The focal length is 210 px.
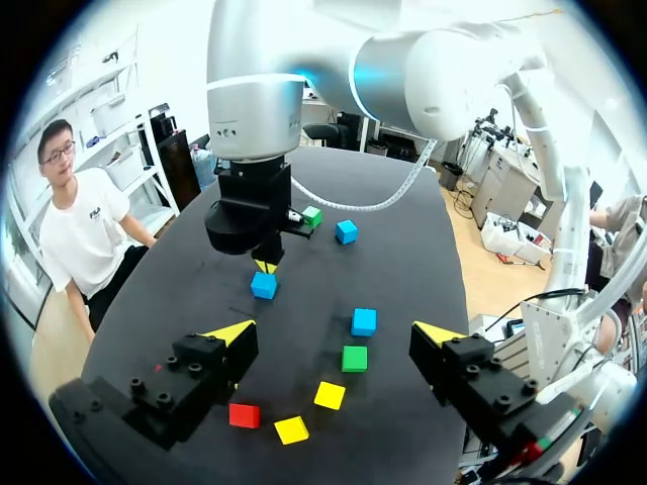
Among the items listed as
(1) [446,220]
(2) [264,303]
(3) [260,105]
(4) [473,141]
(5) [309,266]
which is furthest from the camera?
(4) [473,141]

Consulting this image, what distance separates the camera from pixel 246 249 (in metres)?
0.20

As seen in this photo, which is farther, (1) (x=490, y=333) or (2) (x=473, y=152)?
(2) (x=473, y=152)

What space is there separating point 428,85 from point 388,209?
1.355ft

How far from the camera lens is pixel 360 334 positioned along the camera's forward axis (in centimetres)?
28.3

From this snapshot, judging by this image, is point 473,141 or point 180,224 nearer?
point 180,224

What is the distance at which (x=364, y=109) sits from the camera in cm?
15.6

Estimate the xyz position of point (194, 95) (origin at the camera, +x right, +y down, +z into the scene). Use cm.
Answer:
(-150.7, -164.8, 149.2)

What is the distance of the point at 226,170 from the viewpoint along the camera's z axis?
0.672 feet

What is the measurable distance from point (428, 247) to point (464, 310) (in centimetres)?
15.8

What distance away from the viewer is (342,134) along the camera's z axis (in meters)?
2.00

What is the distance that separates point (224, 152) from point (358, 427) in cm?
34.3

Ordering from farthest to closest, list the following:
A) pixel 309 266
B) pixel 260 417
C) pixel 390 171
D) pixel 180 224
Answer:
1. pixel 390 171
2. pixel 180 224
3. pixel 309 266
4. pixel 260 417

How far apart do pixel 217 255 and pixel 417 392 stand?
0.41 m

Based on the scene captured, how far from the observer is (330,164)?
0.66 meters

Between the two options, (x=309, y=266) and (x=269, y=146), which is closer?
(x=269, y=146)

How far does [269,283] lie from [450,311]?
12.04 inches

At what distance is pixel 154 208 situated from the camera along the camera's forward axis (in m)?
1.41

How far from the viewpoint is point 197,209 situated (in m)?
0.47

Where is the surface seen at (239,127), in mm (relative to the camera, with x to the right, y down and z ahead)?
(-79, -100, 146)

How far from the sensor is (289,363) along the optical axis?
25.4 cm

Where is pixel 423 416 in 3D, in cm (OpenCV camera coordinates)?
(12.2, 23.1, 20.1)

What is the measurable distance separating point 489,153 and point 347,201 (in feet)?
6.69
